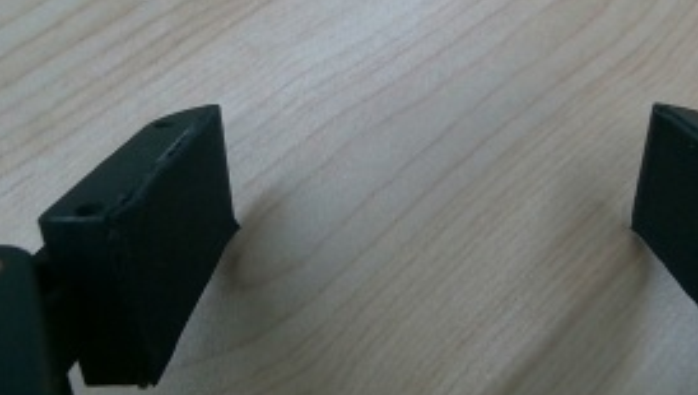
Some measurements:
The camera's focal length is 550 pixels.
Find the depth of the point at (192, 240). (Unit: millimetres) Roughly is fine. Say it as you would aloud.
Eighty-five millimetres.

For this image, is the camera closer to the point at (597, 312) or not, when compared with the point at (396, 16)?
Yes.

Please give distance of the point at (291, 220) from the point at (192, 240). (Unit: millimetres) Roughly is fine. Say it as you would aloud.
Twenty-six millimetres.

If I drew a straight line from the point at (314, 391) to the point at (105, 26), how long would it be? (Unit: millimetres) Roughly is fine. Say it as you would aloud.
Ninety-one millimetres.

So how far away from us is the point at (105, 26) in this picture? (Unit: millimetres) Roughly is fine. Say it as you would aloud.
One hundred twenty-seven millimetres.

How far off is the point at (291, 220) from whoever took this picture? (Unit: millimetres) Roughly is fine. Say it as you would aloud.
One hundred eight millimetres.

